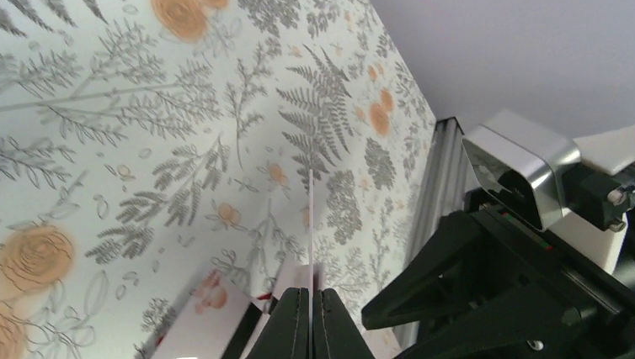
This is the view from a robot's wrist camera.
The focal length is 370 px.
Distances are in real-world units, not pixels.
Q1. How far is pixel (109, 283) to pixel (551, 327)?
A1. 7.9 inches

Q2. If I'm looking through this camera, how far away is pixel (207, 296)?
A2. 8.1 inches

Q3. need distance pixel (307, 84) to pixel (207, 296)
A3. 8.2 inches

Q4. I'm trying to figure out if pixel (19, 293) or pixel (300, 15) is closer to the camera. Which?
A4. Pixel (19, 293)

